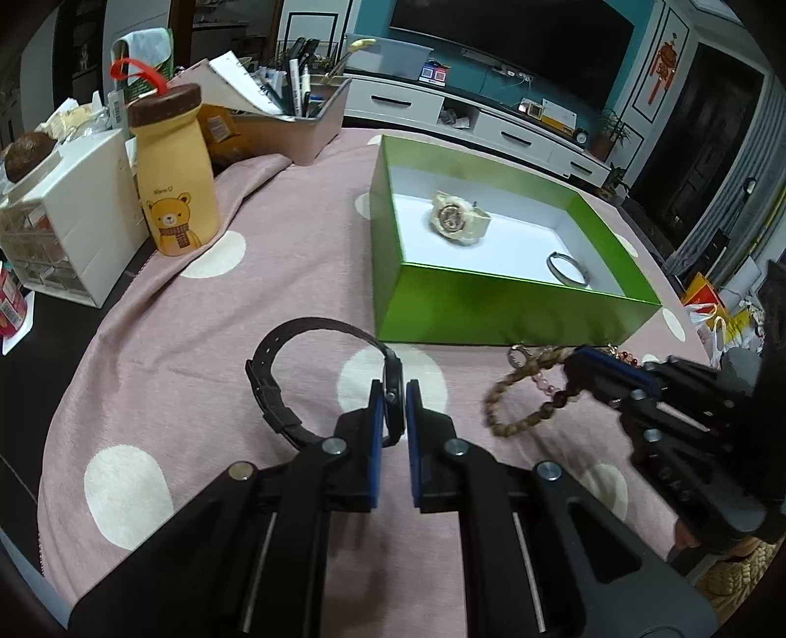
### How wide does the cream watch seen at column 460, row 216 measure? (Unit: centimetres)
6.0

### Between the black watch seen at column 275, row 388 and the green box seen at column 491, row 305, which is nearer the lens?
black watch

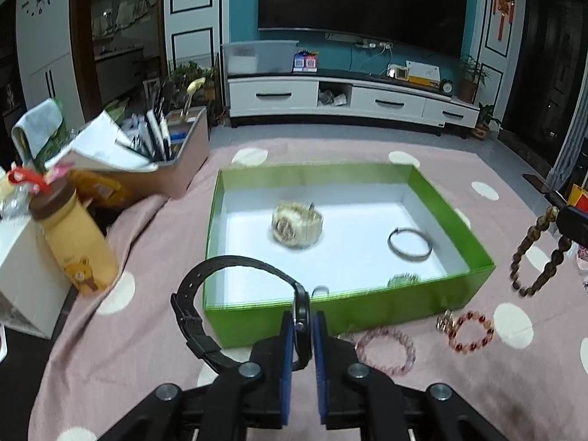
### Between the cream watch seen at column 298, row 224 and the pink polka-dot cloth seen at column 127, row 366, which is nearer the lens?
pink polka-dot cloth

